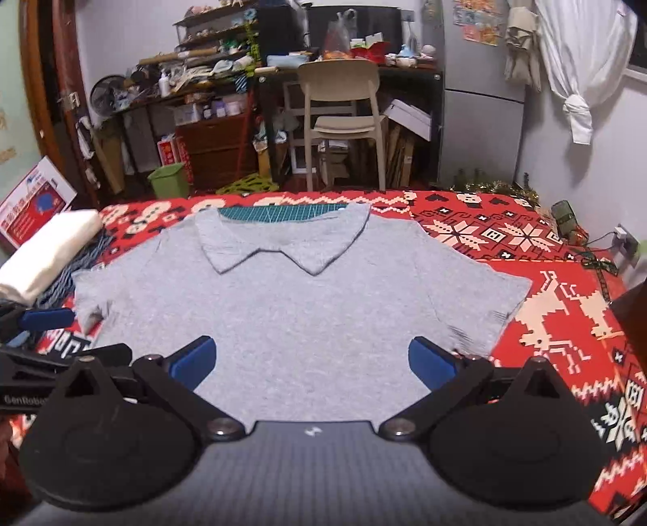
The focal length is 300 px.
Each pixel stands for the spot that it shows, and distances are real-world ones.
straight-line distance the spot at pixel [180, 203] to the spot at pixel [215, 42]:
1.769 m
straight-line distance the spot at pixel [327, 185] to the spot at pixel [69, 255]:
1.543 m
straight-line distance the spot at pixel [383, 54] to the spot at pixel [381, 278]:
1.504 m
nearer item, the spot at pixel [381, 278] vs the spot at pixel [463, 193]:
the spot at pixel [381, 278]
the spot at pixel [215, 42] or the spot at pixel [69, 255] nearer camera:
the spot at pixel [69, 255]
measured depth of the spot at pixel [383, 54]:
1.271 m
